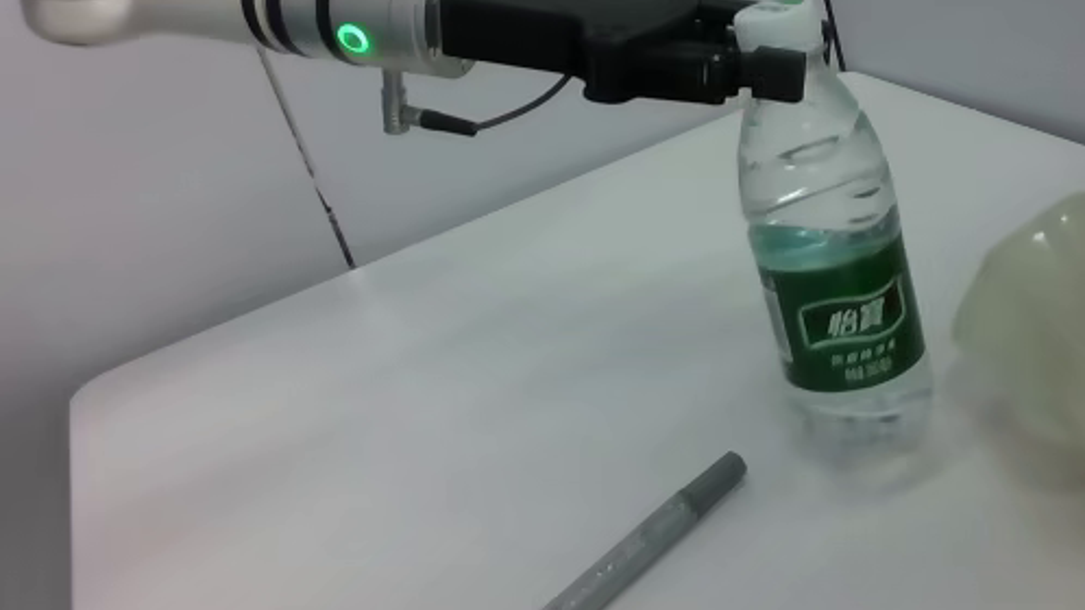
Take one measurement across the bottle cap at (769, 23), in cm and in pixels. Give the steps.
Real span ≈ 3.1 cm
Opposite edges: (735, 23), (820, 23)
Span in pixels = 820 - 735 = 85 px
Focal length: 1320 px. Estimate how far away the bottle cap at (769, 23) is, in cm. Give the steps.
Depth = focal length · real span / span in pixels = 1320 · 3.1 / 85 = 48.1 cm
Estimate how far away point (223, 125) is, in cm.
86.3
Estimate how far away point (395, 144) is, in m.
0.92
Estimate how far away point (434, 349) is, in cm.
76.6
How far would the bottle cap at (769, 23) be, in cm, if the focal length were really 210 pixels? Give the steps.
Depth = focal length · real span / span in pixels = 210 · 3.1 / 85 = 7.7 cm
